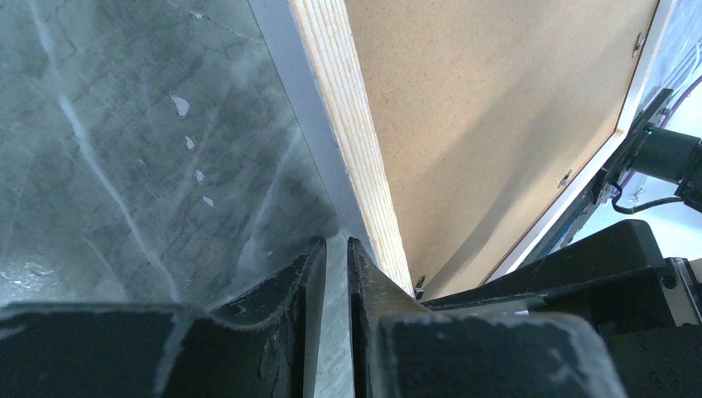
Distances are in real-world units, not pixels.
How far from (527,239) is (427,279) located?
14.2 centimetres

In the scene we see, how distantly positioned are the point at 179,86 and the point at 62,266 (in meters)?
0.055

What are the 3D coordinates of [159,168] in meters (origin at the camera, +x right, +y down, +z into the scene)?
(-0.051, -0.009, 0.096)

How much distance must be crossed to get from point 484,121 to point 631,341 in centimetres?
12.3

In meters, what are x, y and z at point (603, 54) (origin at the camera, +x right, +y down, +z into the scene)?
(0.181, -0.105, 0.252)

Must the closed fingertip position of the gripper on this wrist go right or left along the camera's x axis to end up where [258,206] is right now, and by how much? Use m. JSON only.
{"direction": "left", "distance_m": 0.025}

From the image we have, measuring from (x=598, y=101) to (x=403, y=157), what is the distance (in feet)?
0.787

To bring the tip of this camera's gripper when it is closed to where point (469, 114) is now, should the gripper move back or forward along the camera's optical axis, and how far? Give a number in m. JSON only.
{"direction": "forward", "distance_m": 0.022}

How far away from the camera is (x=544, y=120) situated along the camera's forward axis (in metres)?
0.235

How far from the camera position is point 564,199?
1.084ft

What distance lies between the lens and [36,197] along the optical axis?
0.263 feet

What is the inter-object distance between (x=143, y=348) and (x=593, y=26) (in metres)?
0.282

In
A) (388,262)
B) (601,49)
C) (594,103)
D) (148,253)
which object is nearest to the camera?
(148,253)

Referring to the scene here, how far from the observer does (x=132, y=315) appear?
0.034 meters

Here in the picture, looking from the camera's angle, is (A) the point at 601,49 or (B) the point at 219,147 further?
(A) the point at 601,49

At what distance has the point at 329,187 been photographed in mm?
138

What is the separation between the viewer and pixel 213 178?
0.352 ft

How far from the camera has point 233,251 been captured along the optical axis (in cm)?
12.4

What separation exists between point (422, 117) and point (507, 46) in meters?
0.059

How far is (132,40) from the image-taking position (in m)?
0.080

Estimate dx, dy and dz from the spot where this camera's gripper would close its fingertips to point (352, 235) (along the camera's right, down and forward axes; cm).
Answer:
(0.7, -0.3, 0.3)

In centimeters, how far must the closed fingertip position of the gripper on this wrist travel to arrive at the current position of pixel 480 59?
10.2

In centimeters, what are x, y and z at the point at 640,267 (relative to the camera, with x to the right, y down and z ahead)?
(12.3, 2.8, 14.9)

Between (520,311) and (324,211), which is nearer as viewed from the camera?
(324,211)

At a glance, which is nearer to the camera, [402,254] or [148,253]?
[148,253]

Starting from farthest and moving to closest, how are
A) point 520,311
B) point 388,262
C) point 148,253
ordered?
point 520,311 > point 388,262 > point 148,253

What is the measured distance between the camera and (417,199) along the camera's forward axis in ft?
0.576
